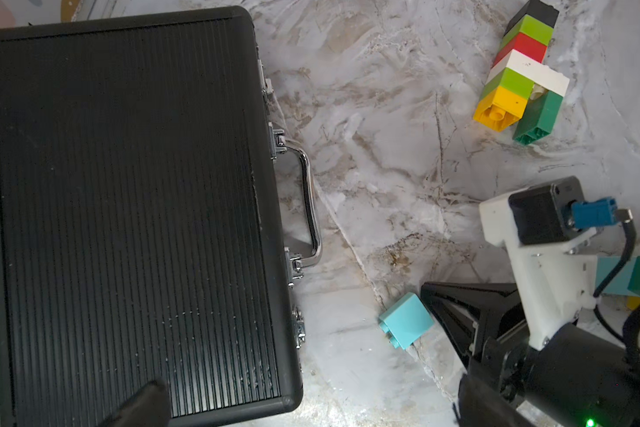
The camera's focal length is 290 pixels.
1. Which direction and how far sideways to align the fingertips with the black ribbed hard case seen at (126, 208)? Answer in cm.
Just about 13 centimetres left.
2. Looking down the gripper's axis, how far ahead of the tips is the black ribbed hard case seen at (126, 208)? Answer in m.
Approx. 0.13 metres.
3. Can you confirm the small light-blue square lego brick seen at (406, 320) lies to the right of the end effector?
Yes.
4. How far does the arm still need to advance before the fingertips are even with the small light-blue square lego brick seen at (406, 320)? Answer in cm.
14 centimetres from the fingertips.
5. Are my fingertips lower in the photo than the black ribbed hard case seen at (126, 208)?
Yes.
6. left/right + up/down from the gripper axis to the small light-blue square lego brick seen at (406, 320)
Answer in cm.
Go 9 centimetres right and 11 centimetres down.
